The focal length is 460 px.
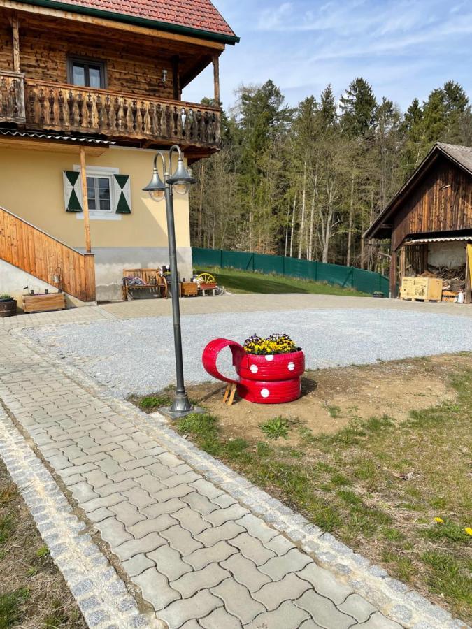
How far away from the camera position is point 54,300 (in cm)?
1204

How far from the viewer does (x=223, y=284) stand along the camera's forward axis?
70.2 feet

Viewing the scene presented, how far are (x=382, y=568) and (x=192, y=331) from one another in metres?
7.42

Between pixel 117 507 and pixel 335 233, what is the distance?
35930mm

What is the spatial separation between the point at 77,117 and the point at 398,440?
12666mm

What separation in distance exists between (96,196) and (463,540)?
1407 cm

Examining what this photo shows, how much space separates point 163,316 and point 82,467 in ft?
26.1

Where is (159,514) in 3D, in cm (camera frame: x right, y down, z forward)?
(-50, 130, 297)

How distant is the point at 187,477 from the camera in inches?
137

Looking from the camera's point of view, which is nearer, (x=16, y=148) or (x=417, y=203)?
(x=16, y=148)

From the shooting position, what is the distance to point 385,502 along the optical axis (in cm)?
314

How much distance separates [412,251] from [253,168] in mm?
24193

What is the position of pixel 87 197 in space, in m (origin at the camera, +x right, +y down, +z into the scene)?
(-4.31, -3.39, 13.22)

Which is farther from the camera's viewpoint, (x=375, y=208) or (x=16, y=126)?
(x=375, y=208)

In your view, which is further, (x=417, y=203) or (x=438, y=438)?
(x=417, y=203)

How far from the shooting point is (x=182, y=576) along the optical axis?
239cm

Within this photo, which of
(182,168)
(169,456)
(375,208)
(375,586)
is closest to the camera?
(375,586)

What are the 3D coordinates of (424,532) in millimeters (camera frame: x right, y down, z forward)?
(1148, 1329, 2787)

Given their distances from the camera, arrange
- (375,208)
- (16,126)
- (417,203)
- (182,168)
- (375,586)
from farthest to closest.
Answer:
(375,208), (417,203), (16,126), (182,168), (375,586)

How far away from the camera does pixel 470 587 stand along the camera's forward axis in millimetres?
2305

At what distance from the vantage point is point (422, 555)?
8.41 ft

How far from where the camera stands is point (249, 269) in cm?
3341

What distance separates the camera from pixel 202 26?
1439 cm
